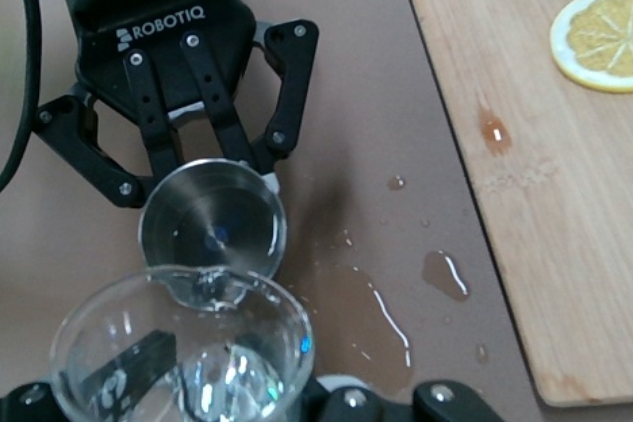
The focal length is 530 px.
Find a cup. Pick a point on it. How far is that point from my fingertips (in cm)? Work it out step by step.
Where the fingertips would meet: at (211, 348), depth ~ 16.4 cm
Cup: at (175, 391), depth ~ 12.9 cm
Forward = object depth - fingertip depth = 12.9 - 16.4 = -3.5 cm
Right of the fingertips ~ -0.7 cm
Down from the fingertips ~ -0.2 cm
Total distance = sqrt(forward**2 + right**2 + down**2) = sqrt((-3.5)**2 + (-0.7)**2 + (-0.2)**2) = 3.6 cm
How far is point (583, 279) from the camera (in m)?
0.206
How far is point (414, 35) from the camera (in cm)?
32.1
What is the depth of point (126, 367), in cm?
12.8
